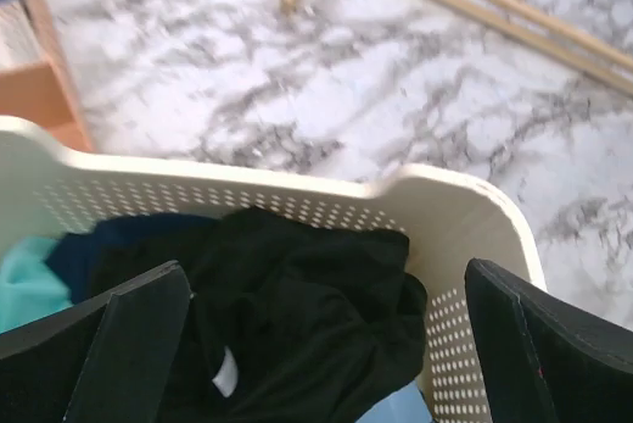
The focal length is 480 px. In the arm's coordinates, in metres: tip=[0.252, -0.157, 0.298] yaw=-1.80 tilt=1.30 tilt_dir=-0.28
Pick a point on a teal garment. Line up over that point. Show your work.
Teal garment: pixel (4, 290)
Where the gripper would land: (295, 334)
Gap right in the image ≈ -0.183 m
Gap up in the image ≈ 0.034 m
Image right, in the arm's axes = (cos(yaw), sin(yaw)) = (cos(-1.80), sin(-1.80)) = (-0.227, -0.974)
Image up, in the arm's axes = (-sin(yaw), cos(yaw)) = (0.974, -0.227)
Move = gap right × image right + gap up × image up = -0.183 × (-0.227, -0.974) + 0.034 × (0.974, -0.227) = (0.075, 0.171) m
New position = tip + move = (0.252, -0.157) + (0.075, 0.171) = (0.327, 0.014) m
Distance to move = √(0.075² + 0.171²) = 0.187 m
Lined up before moving (within 0.02 m)? 0.187 ≥ 0.02, so no
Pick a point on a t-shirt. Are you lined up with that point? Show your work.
T-shirt: pixel (308, 328)
Where the gripper would land: (295, 334)
Gap right in the image ≈ 0.007 m
Gap up in the image ≈ 0.003 m
Image right, in the arm's axes = (cos(yaw), sin(yaw)) = (cos(-1.80), sin(-1.80)) = (-0.227, -0.974)
Image up, in the arm's axes = (-sin(yaw), cos(yaw)) = (0.974, -0.227)
Move = gap right × image right + gap up × image up = 0.007 × (-0.227, -0.974) + 0.003 × (0.974, -0.227) = (0.001, -0.007) m
New position = tip + move = (0.252, -0.157) + (0.001, -0.007) = (0.253, -0.164) m
Distance to move = √(0.001² + (-0.007)²) = 0.007 m
Lined up (within 0.02 m)? 0.007 < 0.02, so yes
